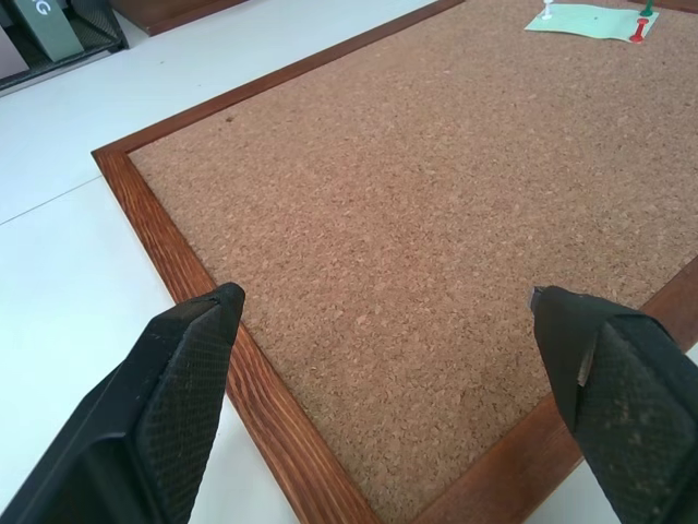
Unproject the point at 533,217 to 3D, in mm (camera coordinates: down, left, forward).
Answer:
(-20, -78, 181)

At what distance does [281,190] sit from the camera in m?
0.219

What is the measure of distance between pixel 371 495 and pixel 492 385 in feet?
0.163

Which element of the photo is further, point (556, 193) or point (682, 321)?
point (556, 193)

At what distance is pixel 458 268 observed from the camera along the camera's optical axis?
169mm

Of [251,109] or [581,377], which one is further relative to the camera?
[251,109]

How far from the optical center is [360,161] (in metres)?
0.226

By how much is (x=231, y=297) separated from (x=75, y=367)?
0.117m

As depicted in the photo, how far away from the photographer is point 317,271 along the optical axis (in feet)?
0.586

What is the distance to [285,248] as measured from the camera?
0.624 feet

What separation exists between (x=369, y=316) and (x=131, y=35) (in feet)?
1.525

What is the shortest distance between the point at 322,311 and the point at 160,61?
0.350 meters

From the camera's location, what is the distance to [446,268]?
0.170 metres

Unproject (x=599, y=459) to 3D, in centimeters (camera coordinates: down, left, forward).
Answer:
(3.5, -4.5, 7.6)

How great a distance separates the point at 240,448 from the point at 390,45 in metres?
0.294

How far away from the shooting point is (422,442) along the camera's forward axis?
0.417 feet

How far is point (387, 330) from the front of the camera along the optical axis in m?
0.155

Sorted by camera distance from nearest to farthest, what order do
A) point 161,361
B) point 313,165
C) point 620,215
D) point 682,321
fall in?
point 161,361, point 682,321, point 620,215, point 313,165

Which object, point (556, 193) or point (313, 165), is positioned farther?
point (313, 165)

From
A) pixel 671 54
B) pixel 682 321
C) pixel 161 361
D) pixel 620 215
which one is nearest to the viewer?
pixel 161 361

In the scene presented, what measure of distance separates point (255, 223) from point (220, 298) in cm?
11.4

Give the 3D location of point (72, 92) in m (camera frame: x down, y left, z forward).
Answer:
(-0.153, 0.244, 0.375)

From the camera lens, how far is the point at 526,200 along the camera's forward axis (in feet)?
0.620
